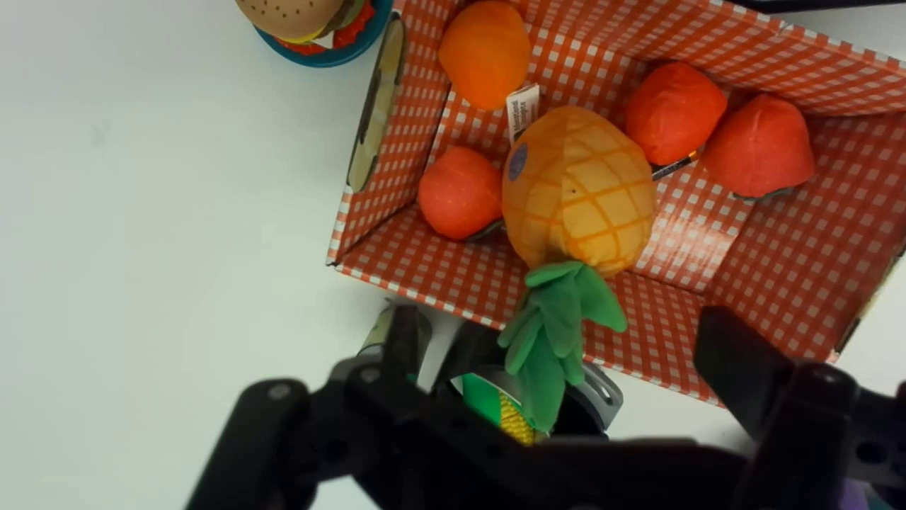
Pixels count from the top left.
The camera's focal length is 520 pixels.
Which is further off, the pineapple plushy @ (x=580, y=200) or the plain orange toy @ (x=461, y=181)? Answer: plain orange toy
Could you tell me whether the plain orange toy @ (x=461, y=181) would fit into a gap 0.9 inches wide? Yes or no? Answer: No
